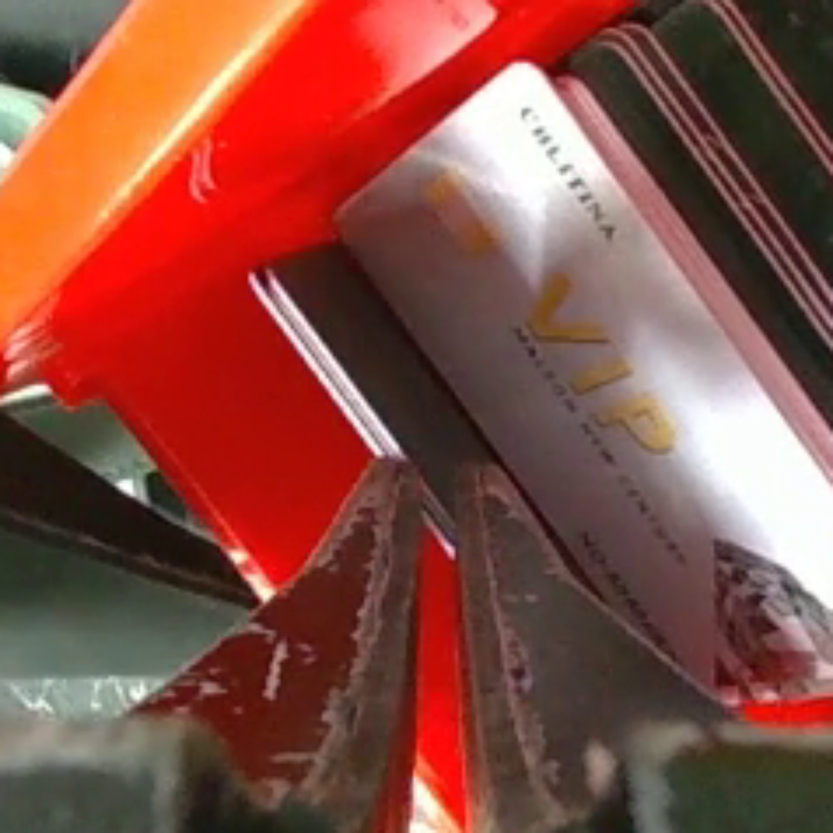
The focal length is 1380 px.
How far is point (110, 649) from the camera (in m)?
0.206
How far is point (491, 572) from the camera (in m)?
0.108
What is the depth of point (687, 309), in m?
0.147
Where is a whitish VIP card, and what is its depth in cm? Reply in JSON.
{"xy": [509, 250], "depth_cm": 15.5}
